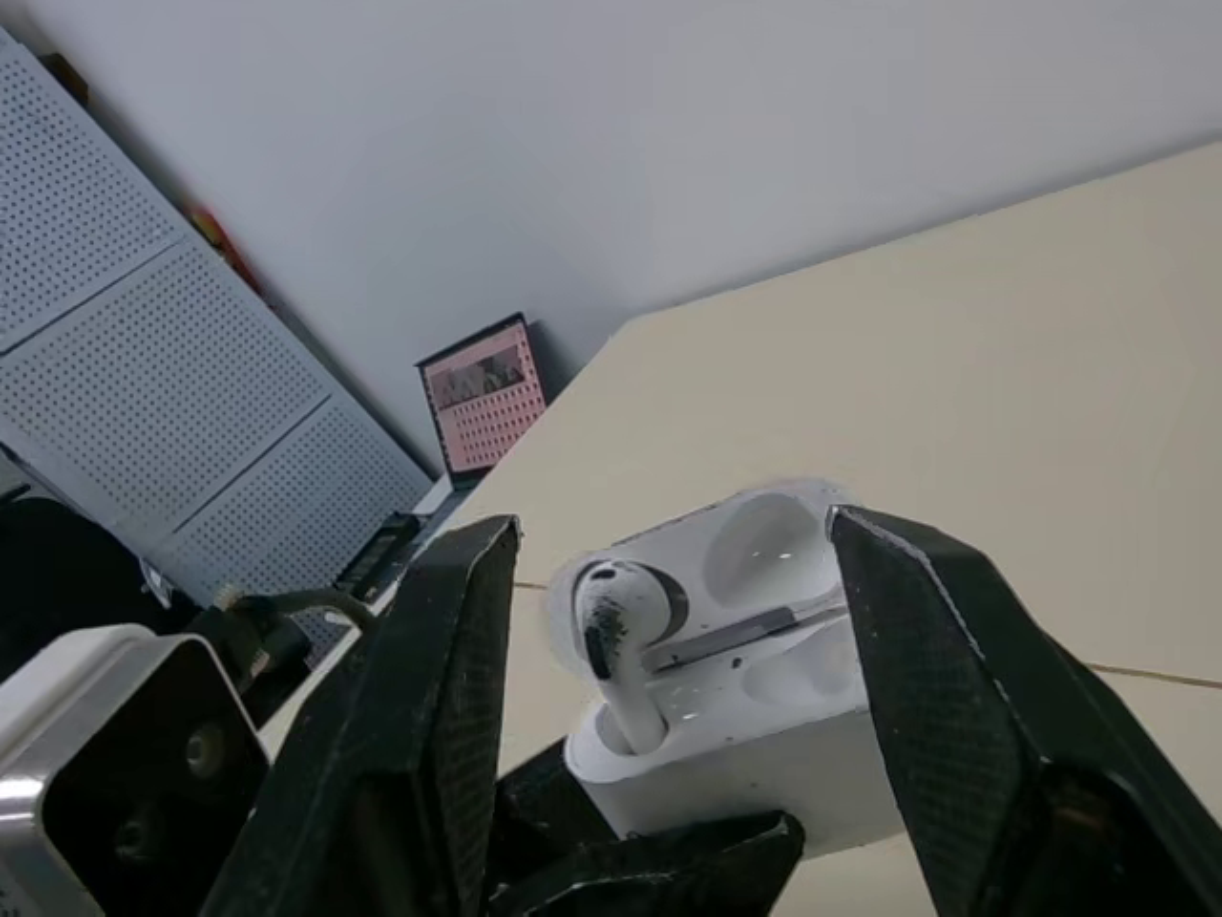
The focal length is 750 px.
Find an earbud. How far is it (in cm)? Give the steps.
Location: (621, 606)
Opposite edges: (622, 562), (622, 734)
Span in the image = 734 - 562 = 172 px
Actual span ≈ 2.4 cm
Depth = focal length × actual span / span in the image = 750 × 2.4 / 172 = 10.5 cm
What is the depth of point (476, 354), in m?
1.075
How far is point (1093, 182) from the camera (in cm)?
53.4
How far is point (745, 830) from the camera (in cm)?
9.9
